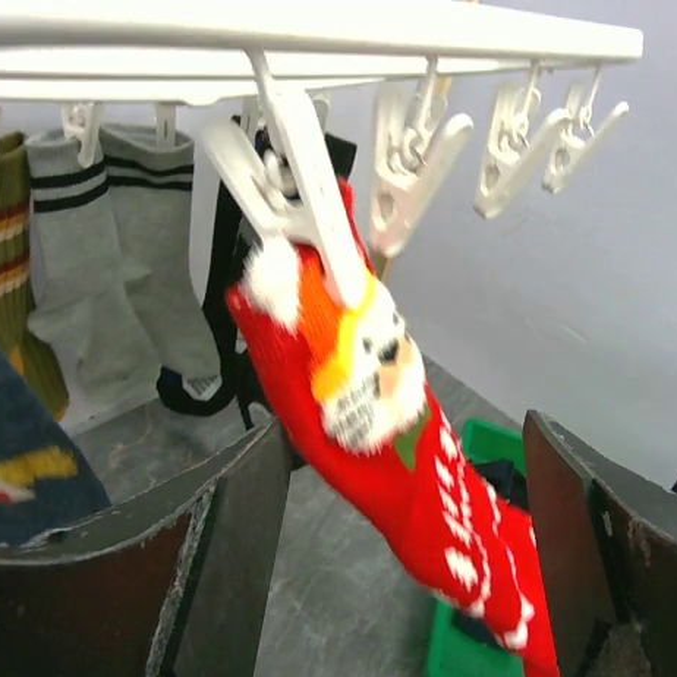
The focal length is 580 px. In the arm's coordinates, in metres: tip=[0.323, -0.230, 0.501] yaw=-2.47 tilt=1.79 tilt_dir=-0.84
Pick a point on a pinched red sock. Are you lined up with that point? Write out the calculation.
Pinched red sock: pixel (340, 372)
Where the gripper would land, going straight down: (386, 478)
Gap right in the image: about -0.020 m
Gap up in the image: about 0.007 m
Image right, in the arm's axes = (cos(yaw), sin(yaw)) = (cos(-2.47), sin(-2.47)) = (-0.783, -0.622)
Image up, in the arm's axes = (-sin(yaw), cos(yaw)) = (0.622, -0.783)
Move = gap right * image right + gap up * image up = -0.020 * (-0.783, -0.622) + 0.007 * (0.622, -0.783) = (0.020, 0.007) m
New position = tip + move = (0.323, -0.230) + (0.020, 0.007) = (0.343, -0.223) m
Length of the move = sqrt(0.020^2 + 0.007^2) = 0.021 m
Lined up (within 0.02 m)? 0.021 >= 0.02, so no
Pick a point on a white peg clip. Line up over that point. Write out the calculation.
White peg clip: pixel (513, 157)
Where the gripper would land, going straight down: (386, 478)
Gap right in the image: about 0.036 m
Gap up in the image: about 0.131 m
Image right, in the arm's axes = (cos(yaw), sin(yaw)) = (cos(-2.47), sin(-2.47)) = (-0.783, -0.622)
Image up, in the arm's axes = (-sin(yaw), cos(yaw)) = (0.622, -0.783)
Move = gap right * image right + gap up * image up = 0.036 * (-0.783, -0.622) + 0.131 * (0.622, -0.783) = (0.053, -0.125) m
New position = tip + move = (0.323, -0.230) + (0.053, -0.125) = (0.376, -0.355) m
Length of the move = sqrt(0.053^2 + (-0.125)^2) = 0.136 m
Lined up already (within 0.02 m)? 0.136 >= 0.02, so no
